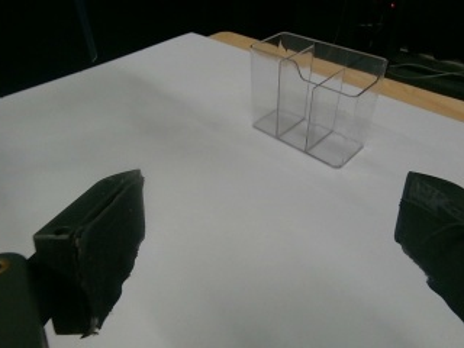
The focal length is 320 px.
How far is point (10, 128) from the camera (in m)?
0.41
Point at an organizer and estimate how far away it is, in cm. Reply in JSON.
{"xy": [328, 67], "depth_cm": 33.8}
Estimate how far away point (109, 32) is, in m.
0.99
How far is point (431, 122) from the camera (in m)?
0.39
